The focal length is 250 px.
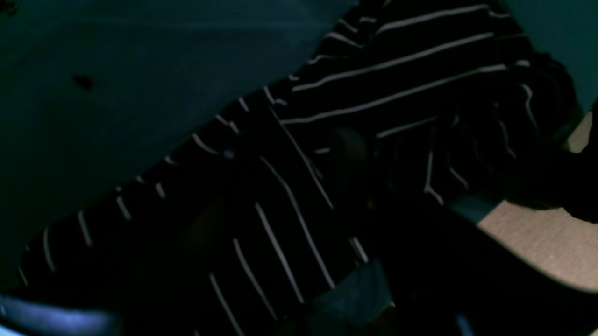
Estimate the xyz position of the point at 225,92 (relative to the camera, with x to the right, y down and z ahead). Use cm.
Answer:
(-7.3, -7.3, 23.5)

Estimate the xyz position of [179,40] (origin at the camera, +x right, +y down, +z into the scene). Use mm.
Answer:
(-120, -125, 243)

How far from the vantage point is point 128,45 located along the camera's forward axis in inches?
9.52

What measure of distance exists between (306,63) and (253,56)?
0.051 m

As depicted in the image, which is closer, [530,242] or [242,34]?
[242,34]

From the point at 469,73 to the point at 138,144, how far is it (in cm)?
29.8

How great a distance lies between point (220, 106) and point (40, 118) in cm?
16.6

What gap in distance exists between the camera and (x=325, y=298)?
19.8 centimetres

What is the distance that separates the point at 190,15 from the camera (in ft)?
0.812

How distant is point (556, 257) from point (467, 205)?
1099 mm

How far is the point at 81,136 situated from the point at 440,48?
32.8 cm

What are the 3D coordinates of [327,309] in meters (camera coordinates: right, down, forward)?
(0.018, 0.110, 0.200)

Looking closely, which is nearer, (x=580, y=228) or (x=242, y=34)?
(x=242, y=34)

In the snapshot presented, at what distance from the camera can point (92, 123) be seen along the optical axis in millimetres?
229

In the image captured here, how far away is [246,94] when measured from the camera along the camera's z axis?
0.234 m

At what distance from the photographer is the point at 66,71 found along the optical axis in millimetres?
237

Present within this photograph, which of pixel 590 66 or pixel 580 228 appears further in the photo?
pixel 580 228

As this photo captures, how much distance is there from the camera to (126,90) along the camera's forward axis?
0.769 ft

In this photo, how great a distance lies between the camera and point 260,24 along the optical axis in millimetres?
246

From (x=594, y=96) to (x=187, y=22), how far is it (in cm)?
40.1

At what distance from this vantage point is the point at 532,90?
21.7 centimetres
